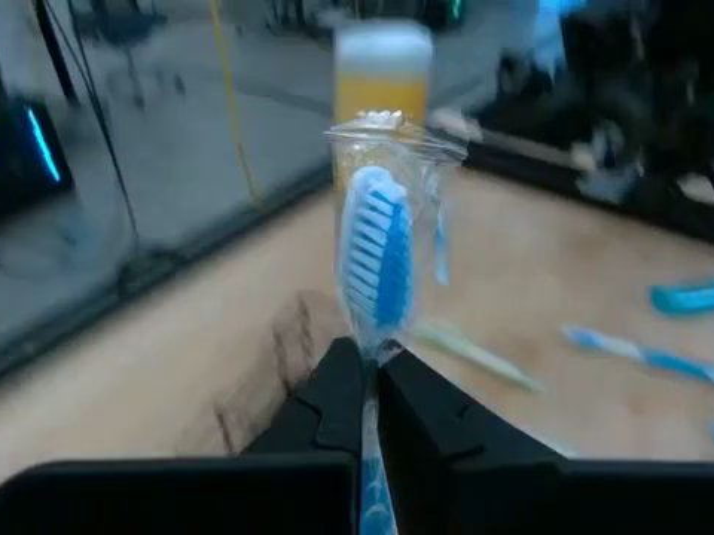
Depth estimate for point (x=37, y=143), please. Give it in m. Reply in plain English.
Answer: Around 2.138 meters.
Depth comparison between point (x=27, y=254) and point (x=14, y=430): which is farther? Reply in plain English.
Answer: My answer is point (x=27, y=254).
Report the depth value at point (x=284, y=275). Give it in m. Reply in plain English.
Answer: It's about 0.538 meters away.
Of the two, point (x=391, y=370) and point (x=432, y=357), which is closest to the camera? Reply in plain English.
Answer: It looks like point (x=391, y=370) is nearer.
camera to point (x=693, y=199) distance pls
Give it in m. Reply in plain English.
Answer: Somewhere near 0.648 meters.
